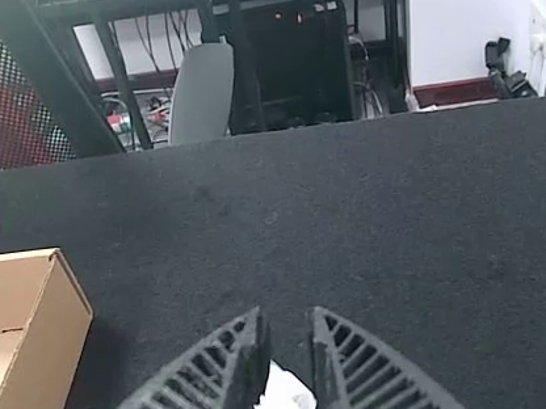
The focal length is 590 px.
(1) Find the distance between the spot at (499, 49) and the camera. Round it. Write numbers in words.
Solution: five feet
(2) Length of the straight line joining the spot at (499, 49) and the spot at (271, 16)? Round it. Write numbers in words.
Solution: two feet
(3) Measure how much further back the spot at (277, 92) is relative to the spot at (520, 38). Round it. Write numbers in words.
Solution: one foot
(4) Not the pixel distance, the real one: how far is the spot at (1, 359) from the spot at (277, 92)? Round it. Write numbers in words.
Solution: four feet
